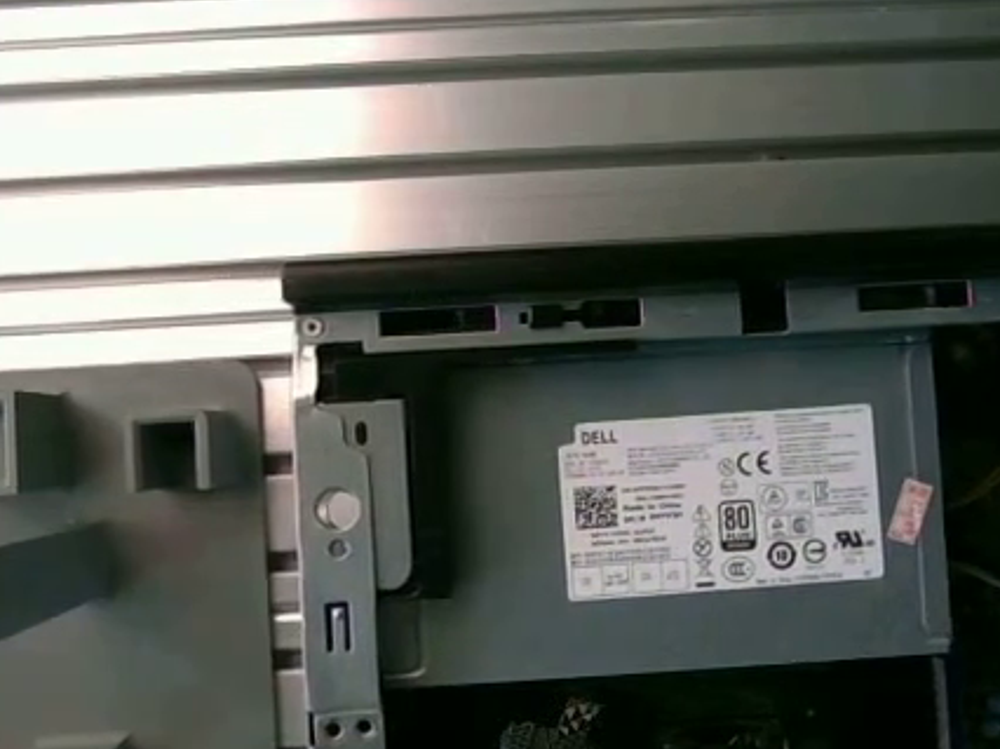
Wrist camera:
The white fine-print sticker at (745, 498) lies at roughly 225 millimetres from the camera.
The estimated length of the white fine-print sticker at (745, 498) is 76 millimetres.
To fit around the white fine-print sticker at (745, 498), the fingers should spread 42 millimetres.
